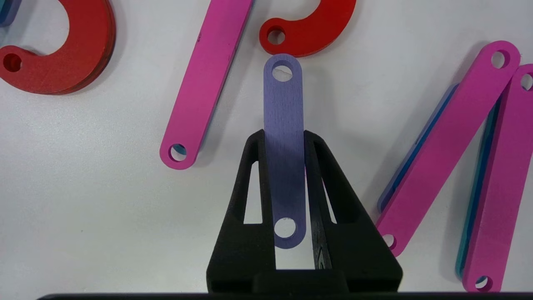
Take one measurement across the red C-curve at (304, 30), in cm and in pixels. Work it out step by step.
True size ≈ 5.1 cm
Opposite edges: (262, 47), (352, 13)
Apparent size = √((352 − 262)² + (47 − 13)²) = 96 px
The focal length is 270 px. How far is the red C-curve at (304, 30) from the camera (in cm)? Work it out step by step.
Depth = focal length × true size ÷ apparent size = 270 × 5.1 ÷ 96 = 14.3 cm
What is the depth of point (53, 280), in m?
0.158
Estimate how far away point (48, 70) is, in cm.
14.1
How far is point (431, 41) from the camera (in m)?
0.151
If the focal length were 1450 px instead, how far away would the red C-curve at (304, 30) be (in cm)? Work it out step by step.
Depth = focal length × true size ÷ apparent size = 1450 × 5.1 ÷ 96 = 77.0 cm
